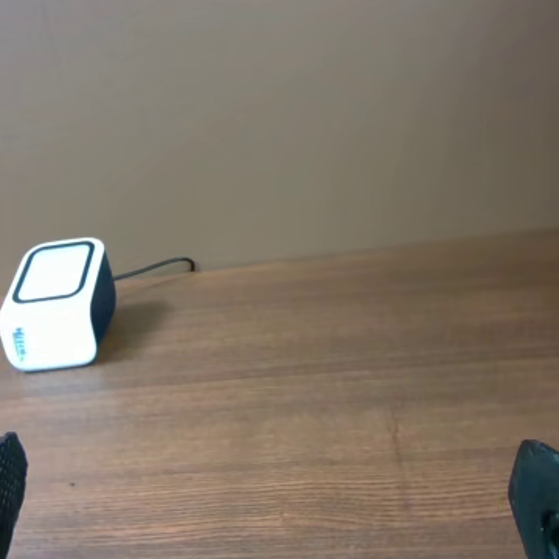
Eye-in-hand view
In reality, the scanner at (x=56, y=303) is 10.5 cm wide.
